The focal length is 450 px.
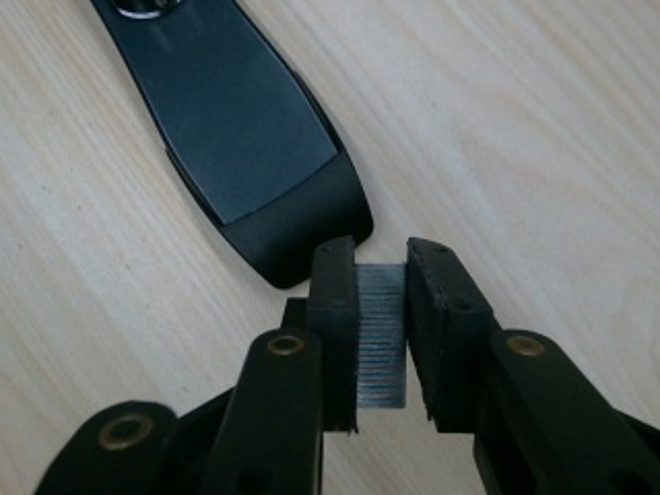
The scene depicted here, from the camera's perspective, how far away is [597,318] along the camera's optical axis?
0.15 m

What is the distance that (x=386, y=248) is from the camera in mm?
153

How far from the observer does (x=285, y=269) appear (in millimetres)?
146

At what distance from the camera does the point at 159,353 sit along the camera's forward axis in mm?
152

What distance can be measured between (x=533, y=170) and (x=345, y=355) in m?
0.11

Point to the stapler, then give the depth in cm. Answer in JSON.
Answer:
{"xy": [236, 133], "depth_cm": 14.4}

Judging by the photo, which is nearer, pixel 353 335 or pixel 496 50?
pixel 353 335

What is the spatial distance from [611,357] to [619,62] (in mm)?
104

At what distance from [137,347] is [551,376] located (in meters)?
0.13

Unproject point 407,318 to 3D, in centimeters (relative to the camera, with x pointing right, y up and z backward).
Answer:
(1.7, -1.6, -10.1)

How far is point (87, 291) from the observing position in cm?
15.5

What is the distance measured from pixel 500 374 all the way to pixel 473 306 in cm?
1.2

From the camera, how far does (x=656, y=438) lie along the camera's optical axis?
59 millimetres

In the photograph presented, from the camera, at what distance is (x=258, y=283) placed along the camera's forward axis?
0.15m

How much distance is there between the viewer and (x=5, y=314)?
156 millimetres

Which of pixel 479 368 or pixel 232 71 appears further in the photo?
pixel 232 71

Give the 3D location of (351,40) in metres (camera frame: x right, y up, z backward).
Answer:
(0.008, 0.075, -0.161)
